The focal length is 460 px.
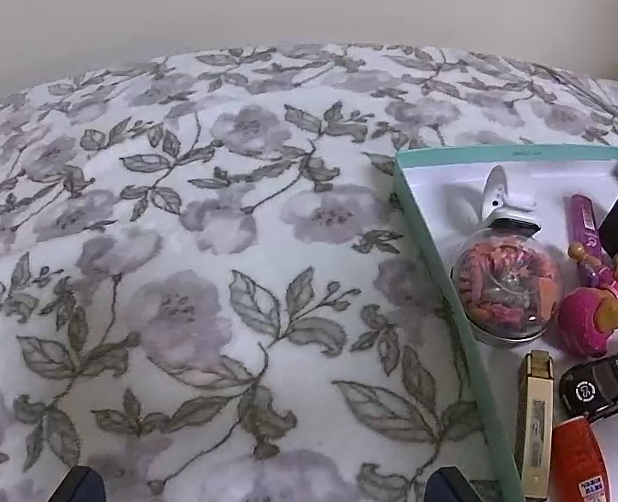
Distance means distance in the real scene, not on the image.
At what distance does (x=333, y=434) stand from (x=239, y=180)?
21.0cm

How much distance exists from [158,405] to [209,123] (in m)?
0.27

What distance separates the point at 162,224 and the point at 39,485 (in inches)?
7.95

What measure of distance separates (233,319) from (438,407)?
0.428ft

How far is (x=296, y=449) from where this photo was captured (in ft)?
0.72

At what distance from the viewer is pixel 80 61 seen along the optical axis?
54.7 cm

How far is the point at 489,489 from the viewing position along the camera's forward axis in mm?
199

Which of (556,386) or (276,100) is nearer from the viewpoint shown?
(556,386)

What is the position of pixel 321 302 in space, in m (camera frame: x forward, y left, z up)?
(0.280, -0.007, -0.031)

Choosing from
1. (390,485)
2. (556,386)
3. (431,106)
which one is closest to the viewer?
(390,485)

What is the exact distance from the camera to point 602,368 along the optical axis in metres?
0.21

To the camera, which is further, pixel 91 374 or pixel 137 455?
pixel 91 374

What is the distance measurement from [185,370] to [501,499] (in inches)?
7.47

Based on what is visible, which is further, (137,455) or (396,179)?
(396,179)

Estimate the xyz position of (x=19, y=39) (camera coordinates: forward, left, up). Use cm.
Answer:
(51.5, 38.9, 32.8)

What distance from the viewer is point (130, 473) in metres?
0.21

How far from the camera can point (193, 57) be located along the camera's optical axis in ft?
1.71

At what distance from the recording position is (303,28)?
52.0 centimetres

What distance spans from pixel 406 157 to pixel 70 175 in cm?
29.0

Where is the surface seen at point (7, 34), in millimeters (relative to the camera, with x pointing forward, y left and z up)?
(507, 408, 340)

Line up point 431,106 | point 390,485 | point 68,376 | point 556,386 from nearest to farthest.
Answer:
point 390,485
point 556,386
point 68,376
point 431,106

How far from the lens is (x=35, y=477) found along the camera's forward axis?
0.680ft

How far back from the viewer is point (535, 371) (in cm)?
22.0
